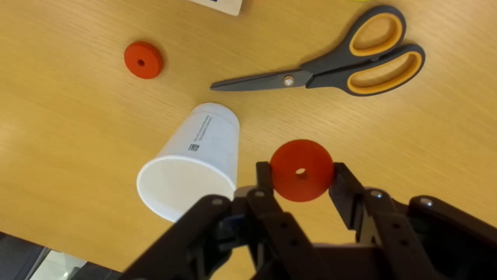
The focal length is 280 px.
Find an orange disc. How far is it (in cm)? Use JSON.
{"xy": [301, 162], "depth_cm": 15.4}
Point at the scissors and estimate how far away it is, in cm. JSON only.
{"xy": [330, 71], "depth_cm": 26.7}
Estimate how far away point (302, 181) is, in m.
0.155
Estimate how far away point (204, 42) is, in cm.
27.1
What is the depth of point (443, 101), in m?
0.281
